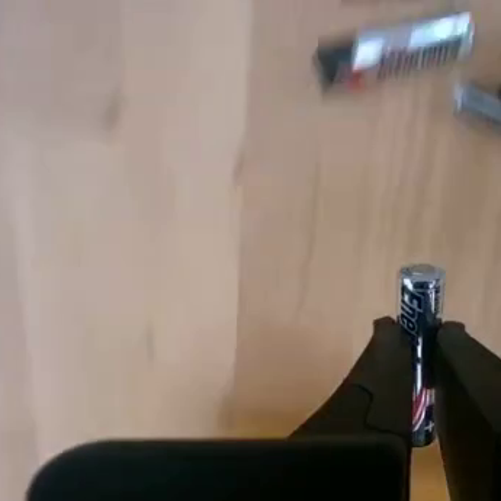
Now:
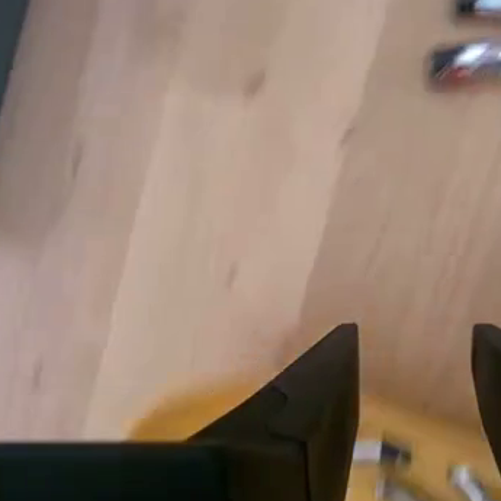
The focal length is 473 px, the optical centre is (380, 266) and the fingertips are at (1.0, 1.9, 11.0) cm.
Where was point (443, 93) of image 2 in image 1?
[345, 95]
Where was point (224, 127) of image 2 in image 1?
[87, 168]
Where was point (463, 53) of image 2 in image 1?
[360, 46]
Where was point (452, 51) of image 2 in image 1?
[346, 46]
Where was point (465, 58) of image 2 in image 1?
[364, 53]
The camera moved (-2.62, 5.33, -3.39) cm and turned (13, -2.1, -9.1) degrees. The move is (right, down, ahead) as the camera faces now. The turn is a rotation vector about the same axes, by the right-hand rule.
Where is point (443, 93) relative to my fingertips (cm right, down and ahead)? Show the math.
Same point in image 1: (345, 95)
Lens distortion: small
Without the rotation = (345, 95) rotated by (-13, 2.1, 9.1) degrees = (382, 207)
Disparity in y = 207 - 93 = 114 px
Pixels from centre = 207 - 266 = -59 px
Depth = (focal length * move down - pixels from centre * move ahead) / disparity = (473 * 5.33 - (-59) * (-3.39)) / 114 = (2521.09 - 200.01) / 114 = 2321.08 / 114 = 20.4 cm
Right of the camera = (x - centre x) * depth / focal length = (443 - 380) * 20.4 / 473 = 2.7 cm
Down from the camera = (y - centre y) * depth / focal length = (93 - 266) * 20.4 / 473 = -7.5 cm
From the fingertips = (right, down, depth) - fingertips = (2.7, -7.5, 20.4) - (1.0, 1.9, 11.0) = (1.7, -9.4, 9.4) cm
Is that point where the fingertips would close? no
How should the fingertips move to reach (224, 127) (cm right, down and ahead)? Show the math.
Same point in image 1: (87, 168)
Lens distortion: small
Without the rotation = (87, 168) rotated by (-13, 2.1, 9.1) degrees = (129, 236)
Disparity in y = 236 - 127 = 109 px
Pixels from centre = 236 - 266 = -30 px
Depth = (focal length * move down - pixels from centre * move ahead) / disparity = (473 * 5.33 - (-30) * (-3.39)) / 109 = (2521.09 - 101.7) / 109 = 2419.39 / 109 = 22.2 cm
Right of the camera = (x - centre x) * depth / focal length = (224 - 380) * 22.2 / 473 = -7.3 cm
Down from the camera = (y - centre y) * depth / focal length = (127 - 266) * 22.2 / 473 = -6.5 cm
From the fingertips = (right, down, depth) - fingertips = (-7.3, -6.5, 22.2) - (1.0, 1.9, 11.0) = (-8.3, -8.4, 11.2) cm
Is that point where the fingertips would close? no
